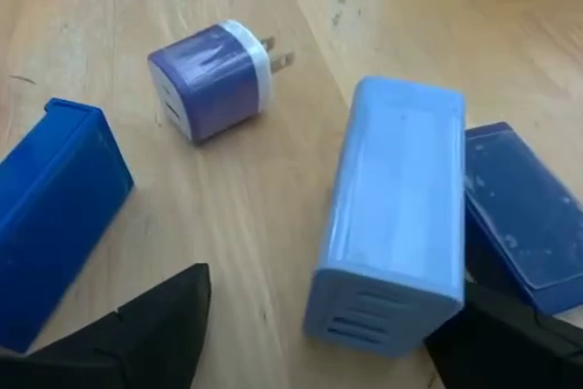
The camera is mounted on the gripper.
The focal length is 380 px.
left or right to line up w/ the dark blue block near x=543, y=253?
For the dark blue block near x=543, y=253, it's right.
